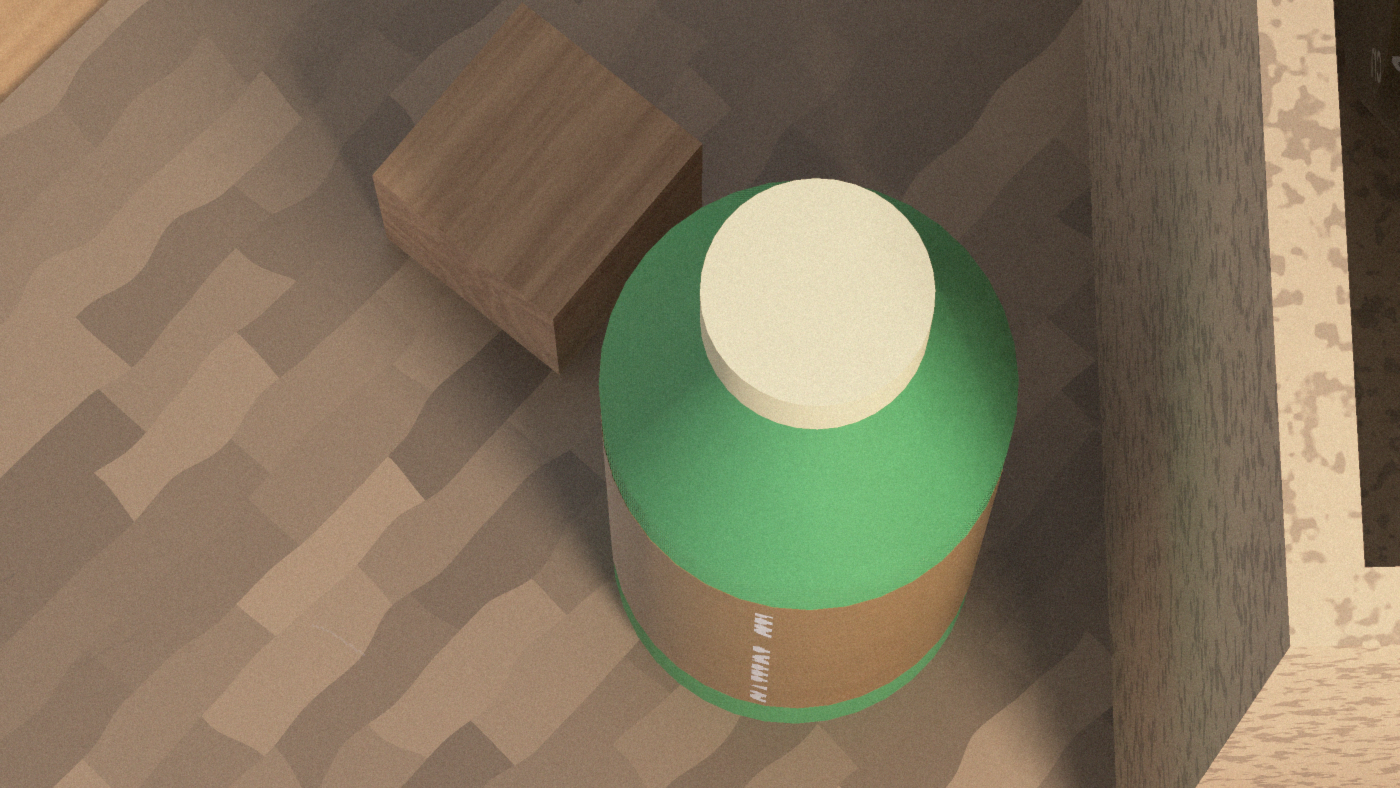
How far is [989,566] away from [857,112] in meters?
0.078

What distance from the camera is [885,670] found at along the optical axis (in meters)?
0.732

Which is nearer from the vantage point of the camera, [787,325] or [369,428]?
[787,325]

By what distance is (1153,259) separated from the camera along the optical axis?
0.681m

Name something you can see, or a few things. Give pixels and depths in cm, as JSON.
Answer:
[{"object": "block", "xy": [538, 186], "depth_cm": 74.2}]

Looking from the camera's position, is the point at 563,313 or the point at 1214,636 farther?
the point at 563,313

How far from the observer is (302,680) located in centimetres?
76.1

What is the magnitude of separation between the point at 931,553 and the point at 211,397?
162 mm

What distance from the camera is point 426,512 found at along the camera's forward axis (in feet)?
2.517

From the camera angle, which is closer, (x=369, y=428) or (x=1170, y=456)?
(x=1170, y=456)

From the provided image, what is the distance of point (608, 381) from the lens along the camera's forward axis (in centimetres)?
65.4

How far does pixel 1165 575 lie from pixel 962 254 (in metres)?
0.056

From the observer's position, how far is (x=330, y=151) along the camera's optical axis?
2.563ft

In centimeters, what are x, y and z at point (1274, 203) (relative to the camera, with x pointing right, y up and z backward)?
(6.6, 2.2, -55.1)

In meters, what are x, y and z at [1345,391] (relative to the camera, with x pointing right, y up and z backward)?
(0.074, 0.000, -0.546)

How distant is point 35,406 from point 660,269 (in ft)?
0.518

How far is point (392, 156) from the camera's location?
0.743m

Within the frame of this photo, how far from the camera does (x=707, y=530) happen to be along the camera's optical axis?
64.7 centimetres
